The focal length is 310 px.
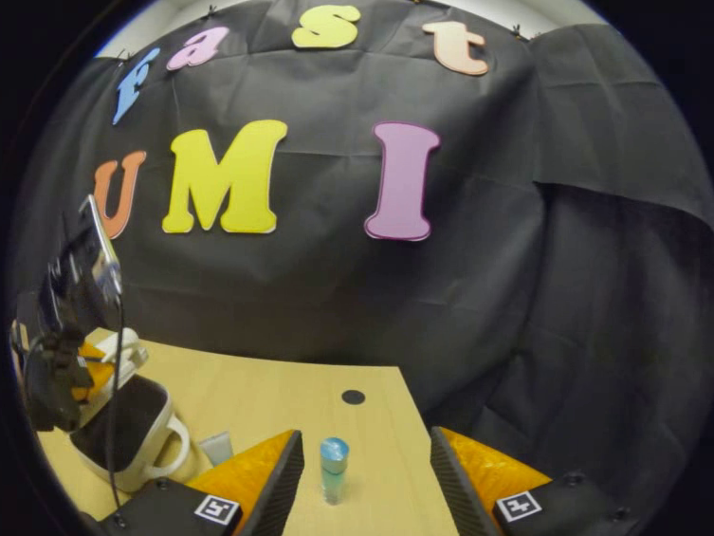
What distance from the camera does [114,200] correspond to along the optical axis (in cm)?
67.8

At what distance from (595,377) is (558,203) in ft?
1.86

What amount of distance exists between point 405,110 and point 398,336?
672mm

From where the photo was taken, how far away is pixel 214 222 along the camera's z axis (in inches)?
28.22

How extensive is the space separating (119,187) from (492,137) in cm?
104.0

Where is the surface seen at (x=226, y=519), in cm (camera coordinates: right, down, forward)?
(-3.8, 7.5, 5.2)

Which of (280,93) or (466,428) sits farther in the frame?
(466,428)

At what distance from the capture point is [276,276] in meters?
0.74

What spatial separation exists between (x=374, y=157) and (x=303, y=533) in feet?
2.77

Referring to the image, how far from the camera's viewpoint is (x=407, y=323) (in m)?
0.81

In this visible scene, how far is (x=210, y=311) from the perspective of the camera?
0.75 meters

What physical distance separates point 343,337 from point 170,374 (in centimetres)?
47.0

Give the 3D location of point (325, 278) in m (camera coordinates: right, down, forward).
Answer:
(-0.075, 0.027, 0.756)

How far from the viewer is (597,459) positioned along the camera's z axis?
50.8 centimetres

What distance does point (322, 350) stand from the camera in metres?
0.80

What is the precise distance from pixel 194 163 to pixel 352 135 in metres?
0.40

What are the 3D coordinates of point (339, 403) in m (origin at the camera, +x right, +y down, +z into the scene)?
(-0.039, 0.338, 0.631)

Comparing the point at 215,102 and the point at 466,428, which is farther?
the point at 466,428

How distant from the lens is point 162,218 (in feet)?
2.31

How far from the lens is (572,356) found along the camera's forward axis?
0.69 metres
